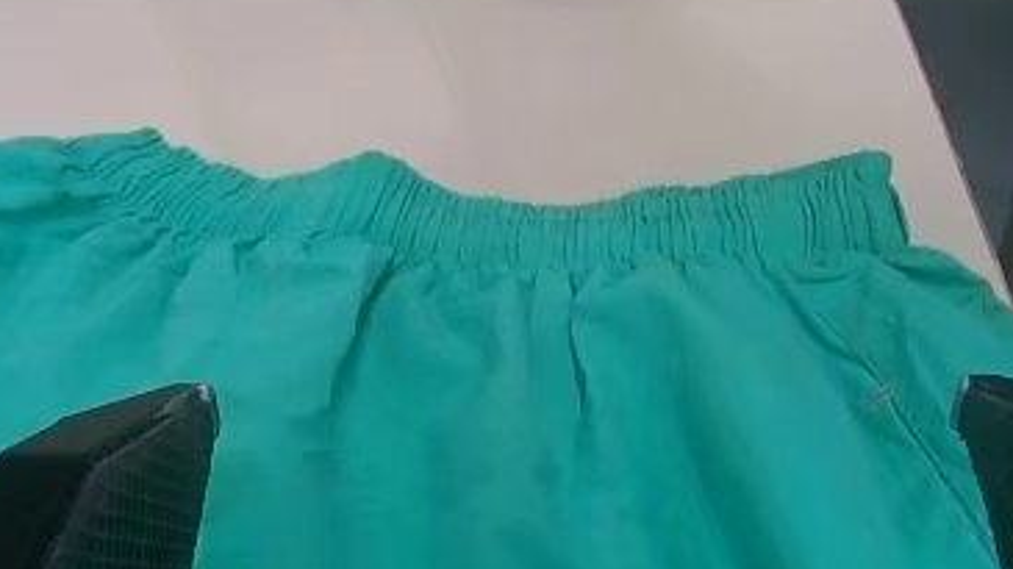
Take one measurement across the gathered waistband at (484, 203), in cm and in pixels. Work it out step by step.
Real size ≈ 19.9 cm
Opposite edges: (116, 192), (901, 216)
Size in the image = sqrt((901 - 116)^2 + (216 - 192)^2) = 785 px
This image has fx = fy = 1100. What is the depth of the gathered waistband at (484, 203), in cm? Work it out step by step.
Distance from the camera = focal length * real size / size in the image = 1100 * 19.9 / 785 = 27.9 cm
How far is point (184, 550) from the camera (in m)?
0.098
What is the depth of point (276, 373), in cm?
25.0
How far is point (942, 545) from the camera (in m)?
0.203
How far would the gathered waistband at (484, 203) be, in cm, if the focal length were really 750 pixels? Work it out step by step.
Distance from the camera = focal length * real size / size in the image = 750 * 19.9 / 785 = 19.0 cm
